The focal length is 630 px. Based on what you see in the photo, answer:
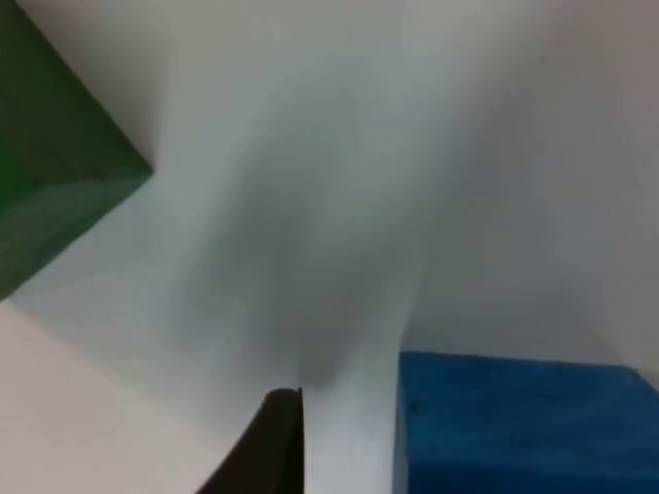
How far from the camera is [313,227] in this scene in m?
0.14

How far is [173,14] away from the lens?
0.434 feet

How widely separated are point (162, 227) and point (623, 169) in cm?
9.7

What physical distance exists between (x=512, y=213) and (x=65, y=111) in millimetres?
90

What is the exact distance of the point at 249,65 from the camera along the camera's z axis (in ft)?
0.43

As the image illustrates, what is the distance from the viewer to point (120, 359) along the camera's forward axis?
144mm

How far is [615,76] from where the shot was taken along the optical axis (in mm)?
126

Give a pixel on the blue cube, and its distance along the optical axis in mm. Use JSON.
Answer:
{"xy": [525, 422], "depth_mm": 104}

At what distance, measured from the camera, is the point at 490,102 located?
0.13 meters

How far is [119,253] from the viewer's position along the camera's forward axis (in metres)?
0.14

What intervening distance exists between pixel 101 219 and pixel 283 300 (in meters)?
0.04

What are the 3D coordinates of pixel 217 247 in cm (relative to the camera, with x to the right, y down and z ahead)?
(-2.4, -0.4, 13.8)

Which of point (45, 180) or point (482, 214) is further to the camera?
point (482, 214)

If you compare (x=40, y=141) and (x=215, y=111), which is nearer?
(x=40, y=141)

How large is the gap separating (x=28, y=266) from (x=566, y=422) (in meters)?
0.11

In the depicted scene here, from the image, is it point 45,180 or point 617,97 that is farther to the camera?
point 617,97

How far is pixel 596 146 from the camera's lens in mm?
128

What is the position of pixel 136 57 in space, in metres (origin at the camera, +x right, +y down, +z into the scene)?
(-0.041, -0.044, 0.134)
